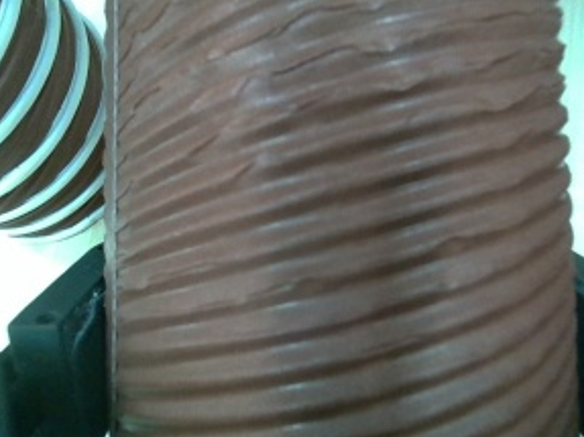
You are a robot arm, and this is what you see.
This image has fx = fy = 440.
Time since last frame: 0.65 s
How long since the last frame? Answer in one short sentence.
It has been 0.65 s since the last frame.
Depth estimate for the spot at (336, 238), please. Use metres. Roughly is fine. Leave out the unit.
0.05
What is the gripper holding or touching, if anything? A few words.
Seemingly a brown, ridged object
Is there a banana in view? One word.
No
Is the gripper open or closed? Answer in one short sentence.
The gripper is open, with its black jaws set wide apart.
